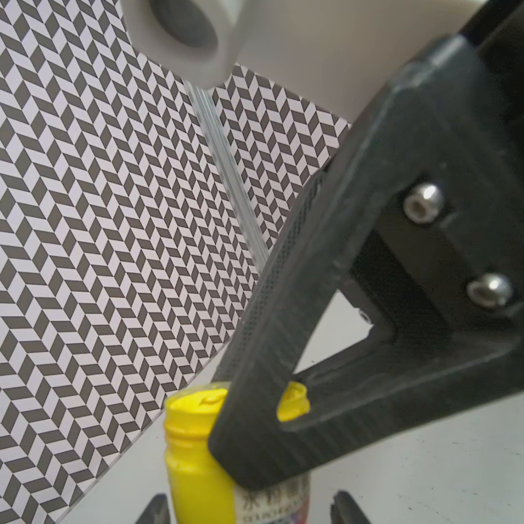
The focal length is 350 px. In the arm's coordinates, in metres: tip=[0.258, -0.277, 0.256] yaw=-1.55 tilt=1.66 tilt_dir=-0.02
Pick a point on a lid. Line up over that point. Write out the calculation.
Lid: at (194, 405)
Going straight down, the gripper lands at: (235, 501)
Gap right in the image ~ 0.003 m
Gap up in the image ~ 0.001 m
Image right, in the arm's axes = (cos(yaw), sin(yaw)) = (cos(-1.55), sin(-1.55)) = (0.021, -1.000)
Image up, in the arm's axes = (-sin(yaw), cos(yaw)) = (1.000, 0.021)
Move = gap right * image right + gap up * image up = 0.003 * (0.021, -1.000) + 0.001 * (1.000, 0.021) = (0.001, -0.003) m
New position = tip + move = (0.258, -0.277) + (0.001, -0.003) = (0.259, -0.280) m
Length of the move = sqrt(0.001**2 + (-0.003)**2) = 0.003 m
Lined up already (within 0.02 m)? 0.003 < 0.02, so yes
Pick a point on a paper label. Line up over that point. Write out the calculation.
Paper label: at (271, 512)
Going straight down, the gripper lands at: (235, 501)
Gap right in the image ~ 0.011 m
Gap up in the image ~ -0.010 m
Image right, in the arm's axes = (cos(yaw), sin(yaw)) = (cos(-1.55), sin(-1.55)) = (0.021, -1.000)
Image up, in the arm's axes = (-sin(yaw), cos(yaw)) = (1.000, 0.021)
Move = gap right * image right + gap up * image up = 0.011 * (0.021, -1.000) + (-0.010) * (1.000, 0.021) = (-0.010, -0.011) m
New position = tip + move = (0.258, -0.277) + (-0.010, -0.011) = (0.248, -0.288) m
Length of the move = sqrt((-0.010)**2 + (-0.011)**2) = 0.015 m
Lined up already (within 0.02 m)? 0.015 < 0.02, so yes
